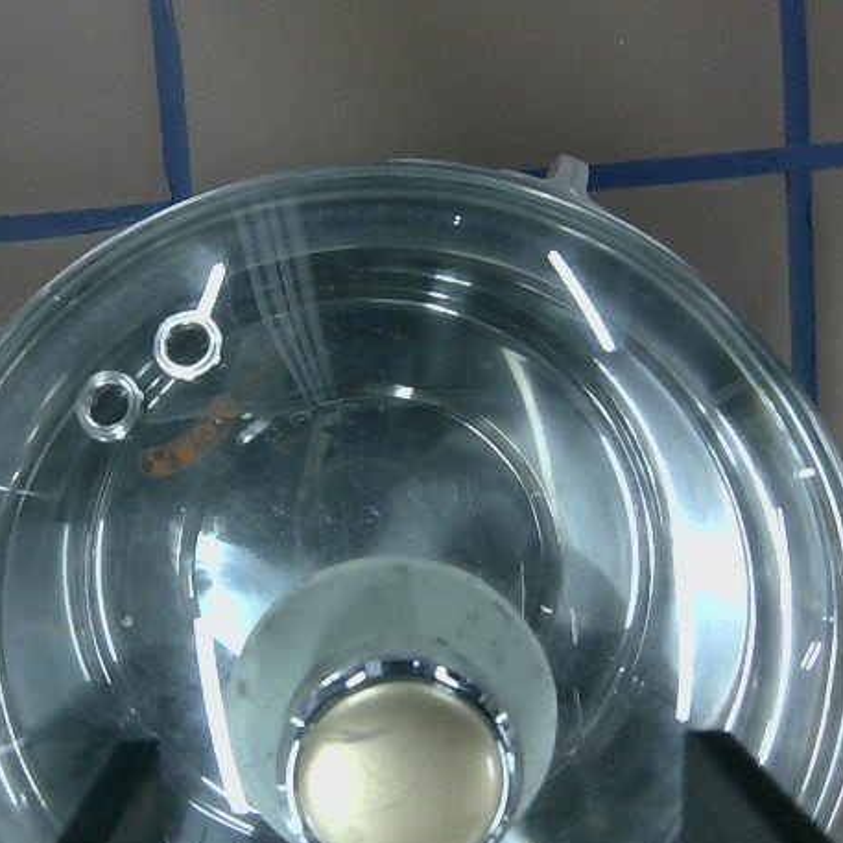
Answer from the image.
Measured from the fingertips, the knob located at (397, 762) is 9 millimeters away.
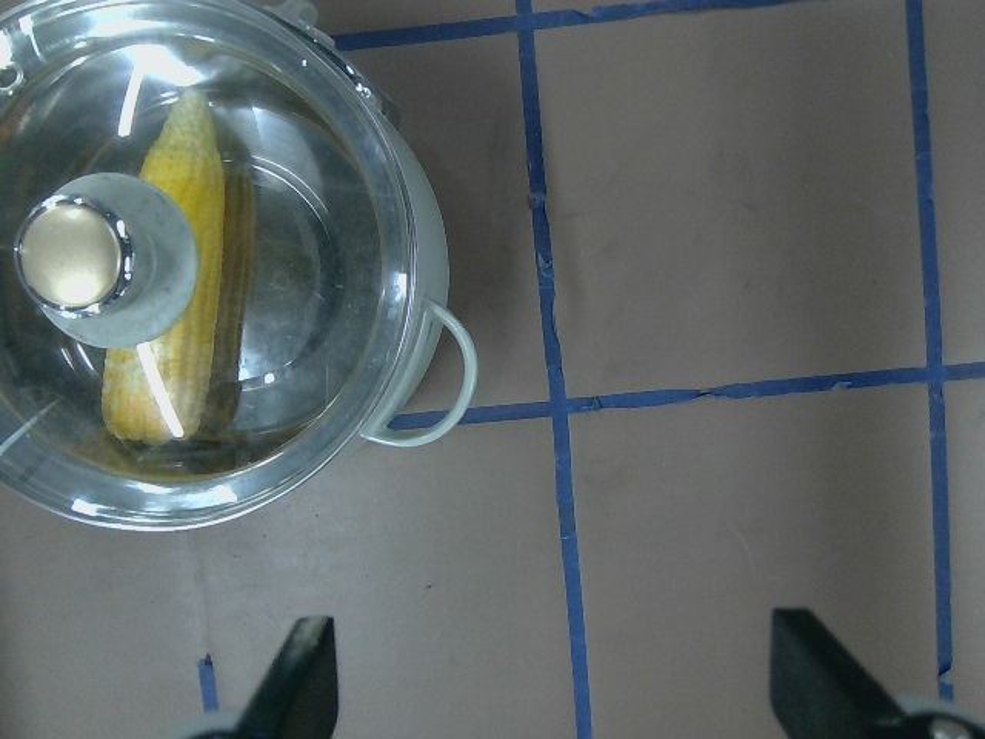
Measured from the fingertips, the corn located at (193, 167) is 296 millimeters away.
